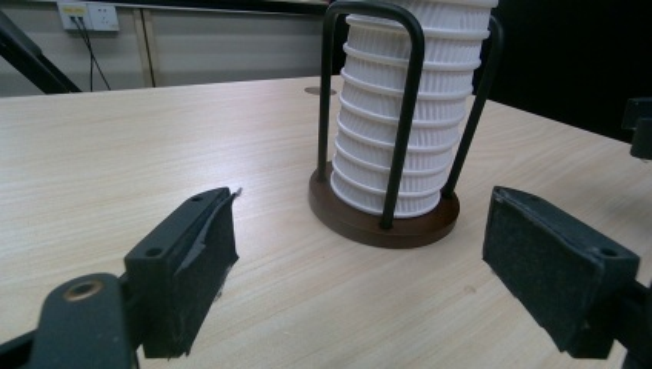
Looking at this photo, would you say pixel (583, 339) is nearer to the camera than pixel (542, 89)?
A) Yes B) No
A
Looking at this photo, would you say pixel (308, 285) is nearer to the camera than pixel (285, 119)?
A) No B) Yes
B
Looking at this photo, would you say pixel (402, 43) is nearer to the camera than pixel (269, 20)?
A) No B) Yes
B
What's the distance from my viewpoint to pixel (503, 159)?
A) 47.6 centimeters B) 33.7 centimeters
B
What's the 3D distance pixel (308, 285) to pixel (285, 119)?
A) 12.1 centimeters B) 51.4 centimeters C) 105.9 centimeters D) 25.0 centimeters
D
